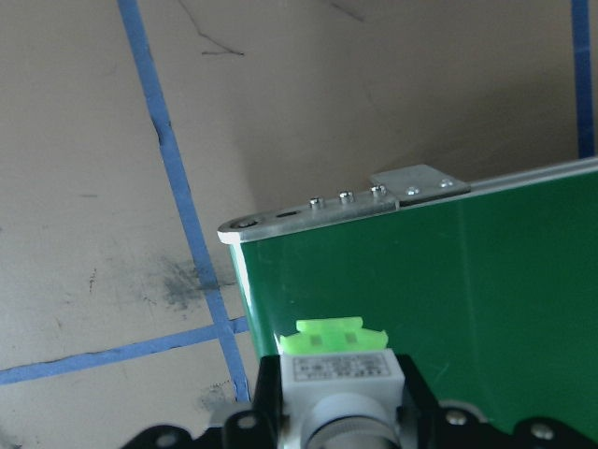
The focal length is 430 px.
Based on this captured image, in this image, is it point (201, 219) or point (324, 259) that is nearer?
point (324, 259)

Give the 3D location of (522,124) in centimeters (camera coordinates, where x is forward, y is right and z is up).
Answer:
(25.4, 12.9, 5.7)

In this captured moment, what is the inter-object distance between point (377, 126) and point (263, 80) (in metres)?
0.070

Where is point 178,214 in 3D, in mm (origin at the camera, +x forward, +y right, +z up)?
(259, -75, 4)

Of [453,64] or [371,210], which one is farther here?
[453,64]

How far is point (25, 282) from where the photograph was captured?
0.265m

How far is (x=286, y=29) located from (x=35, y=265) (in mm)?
204

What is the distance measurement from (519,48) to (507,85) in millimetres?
21

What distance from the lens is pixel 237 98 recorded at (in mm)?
243

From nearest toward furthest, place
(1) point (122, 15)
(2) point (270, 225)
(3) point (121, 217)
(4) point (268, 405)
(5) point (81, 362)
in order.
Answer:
(4) point (268, 405)
(2) point (270, 225)
(1) point (122, 15)
(3) point (121, 217)
(5) point (81, 362)

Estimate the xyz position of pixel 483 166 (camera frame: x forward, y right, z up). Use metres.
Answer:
(0.259, 0.107, 0.033)

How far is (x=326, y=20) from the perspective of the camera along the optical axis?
0.770 feet

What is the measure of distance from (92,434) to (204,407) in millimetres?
79

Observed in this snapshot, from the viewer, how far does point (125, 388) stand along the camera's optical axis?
0.287 meters

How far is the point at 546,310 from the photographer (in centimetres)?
21.1

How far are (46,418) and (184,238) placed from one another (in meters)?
0.162

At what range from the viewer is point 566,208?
0.198 metres

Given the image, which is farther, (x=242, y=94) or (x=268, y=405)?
(x=242, y=94)

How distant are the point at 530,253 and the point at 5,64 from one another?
289 mm

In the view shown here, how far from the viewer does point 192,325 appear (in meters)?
0.278

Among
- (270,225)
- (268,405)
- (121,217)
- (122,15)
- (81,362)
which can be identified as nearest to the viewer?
(268,405)

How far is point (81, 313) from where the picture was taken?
272mm

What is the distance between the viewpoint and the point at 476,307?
20.8cm
